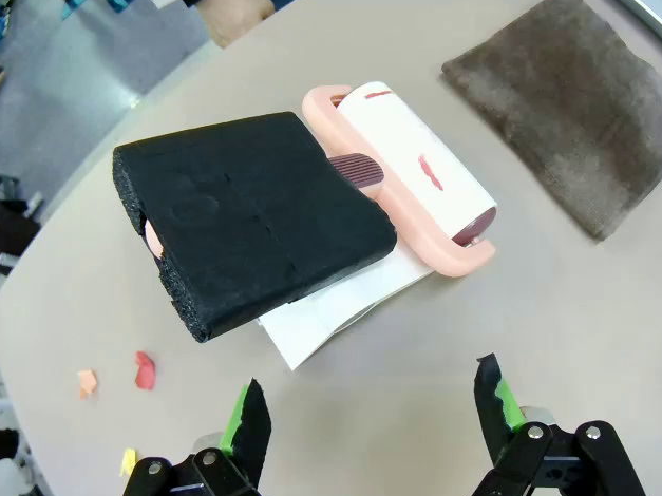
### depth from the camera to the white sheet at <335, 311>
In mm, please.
160

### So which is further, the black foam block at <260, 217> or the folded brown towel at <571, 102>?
folded brown towel

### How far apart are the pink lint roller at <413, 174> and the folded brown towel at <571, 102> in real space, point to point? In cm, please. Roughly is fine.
16

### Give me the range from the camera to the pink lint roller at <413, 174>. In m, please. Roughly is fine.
0.19

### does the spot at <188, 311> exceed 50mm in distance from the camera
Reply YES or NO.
YES

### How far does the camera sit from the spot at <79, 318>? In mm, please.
285

